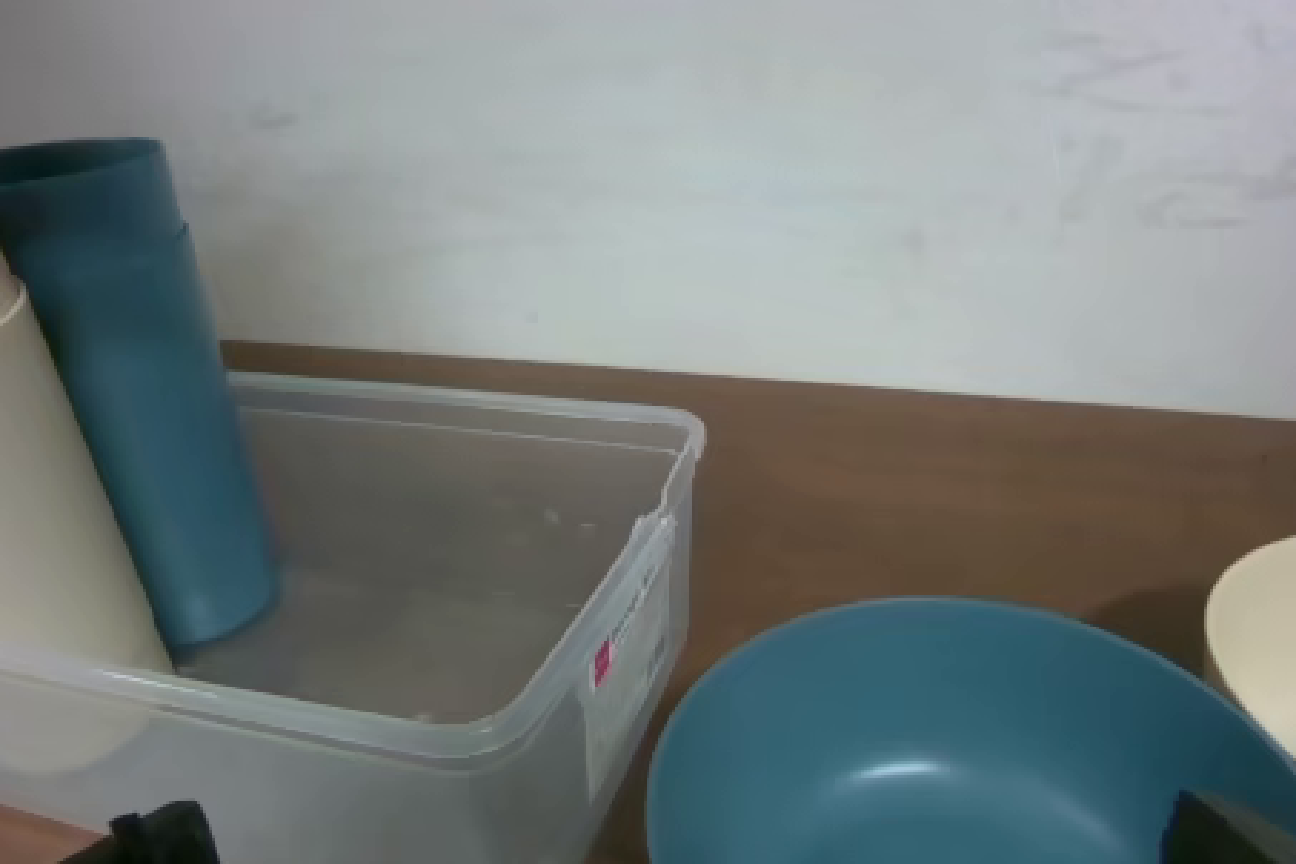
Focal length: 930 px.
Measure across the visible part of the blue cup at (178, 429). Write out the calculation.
True span ~ 20.4 cm
Edge pixels: (43, 145), (263, 608)
Apparent span = sqrt((263 - 43)**2 + (608 - 145)**2) = 513 px
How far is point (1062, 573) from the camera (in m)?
0.42
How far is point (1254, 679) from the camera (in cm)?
33.6
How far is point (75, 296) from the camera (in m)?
0.32
